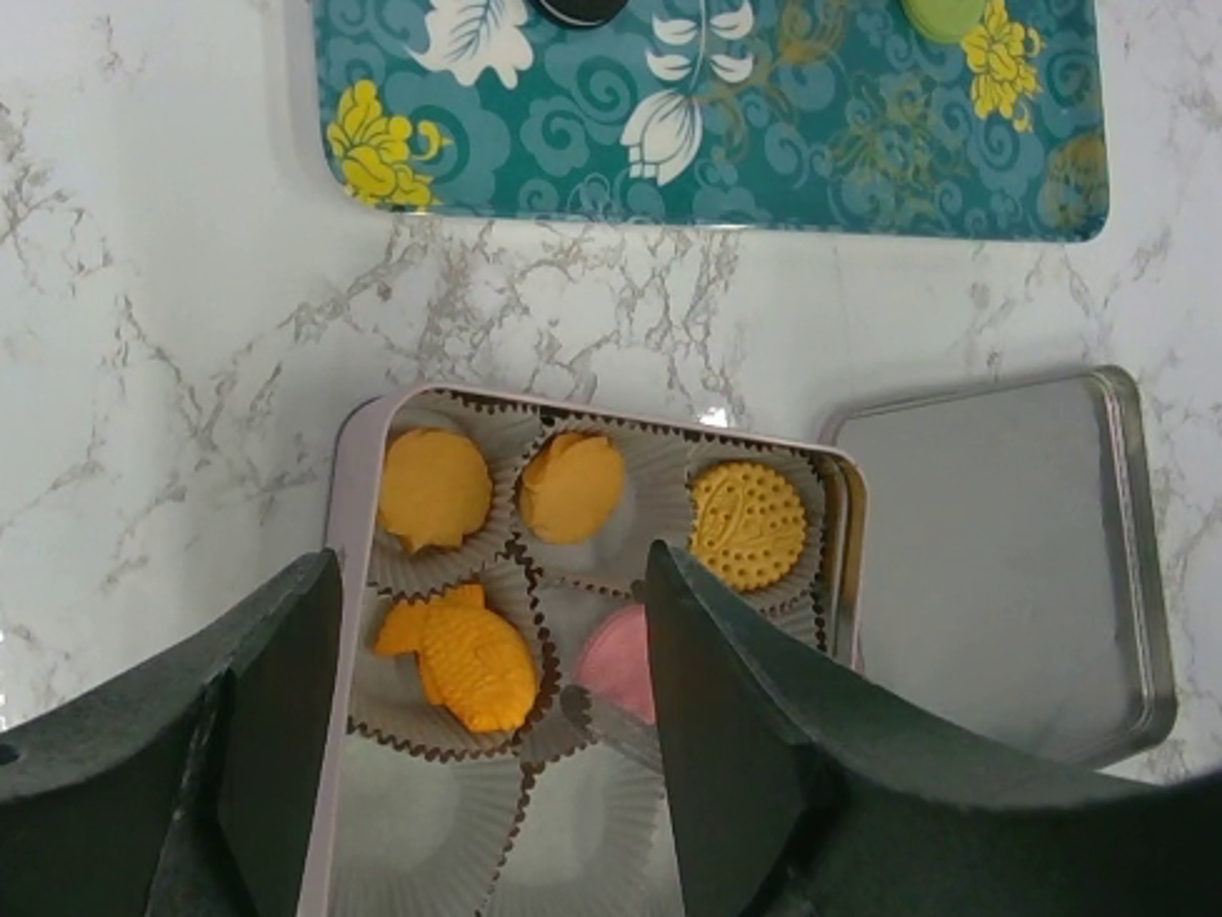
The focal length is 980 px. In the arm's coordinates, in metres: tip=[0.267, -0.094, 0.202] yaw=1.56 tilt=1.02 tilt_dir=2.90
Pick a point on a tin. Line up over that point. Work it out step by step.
Tin: pixel (566, 588)
Going straight down, the gripper lands at: (292, 556)
Offset right in the picture ≈ 0.090 m
Offset up in the picture ≈ -0.011 m
Picture right, in the arm's axes = (cos(yaw), sin(yaw)) = (cos(1.56), sin(1.56)) = (0.011, 1.000)
Picture up, in the arm's axes = (-sin(yaw), cos(yaw)) = (-1.000, 0.011)
Move = offset right * picture right + offset up * picture up = 0.090 * (0.011, 1.000) + (-0.011) * (-1.000, 0.011) = (0.012, 0.090) m
Goal = tip + move = (0.267, -0.094) + (0.012, 0.090) = (0.279, -0.004) m
Length of the move = sqrt(0.012^2 + 0.090^2) = 0.091 m
Lined up to begin with (within 0.02 m)? 0.091 >= 0.02, so no
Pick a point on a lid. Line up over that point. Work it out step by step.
Lid: pixel (1000, 573)
Going straight down, the gripper lands at: (292, 556)
Offset right in the picture ≈ 0.323 m
Offset up in the picture ≈ -0.010 m
Picture right, in the arm's axes = (cos(yaw), sin(yaw)) = (cos(1.56), sin(1.56)) = (0.011, 1.000)
Picture up, in the arm's axes = (-sin(yaw), cos(yaw)) = (-1.000, 0.011)
Move = offset right * picture right + offset up * picture up = 0.323 * (0.011, 1.000) + (-0.010) * (-1.000, 0.011) = (0.014, 0.323) m
Goal = tip + move = (0.267, -0.094) + (0.014, 0.323) = (0.281, 0.229) m
Length of the move = sqrt(0.014^2 + 0.323^2) = 0.323 m
Lined up to begin with (within 0.02 m)? 0.323 >= 0.02, so no
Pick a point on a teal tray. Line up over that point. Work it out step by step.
Teal tray: pixel (785, 121)
Going straight down, the gripper lands at: (292, 556)
Offset right in the picture ≈ 0.199 m
Offset up in the picture ≈ 0.180 m
Picture right, in the arm's axes = (cos(yaw), sin(yaw)) = (cos(1.56), sin(1.56)) = (0.011, 1.000)
Picture up, in the arm's axes = (-sin(yaw), cos(yaw)) = (-1.000, 0.011)
Move = offset right * picture right + offset up * picture up = 0.199 * (0.011, 1.000) + 0.180 * (-1.000, 0.011) = (-0.178, 0.201) m
Goal = tip + move = (0.267, -0.094) + (-0.178, 0.201) = (0.089, 0.107) m
Length of the move = sqrt((-0.178)^2 + 0.201^2) = 0.268 m
Lined up to begin with (within 0.02 m)? 0.268 >= 0.02, so no
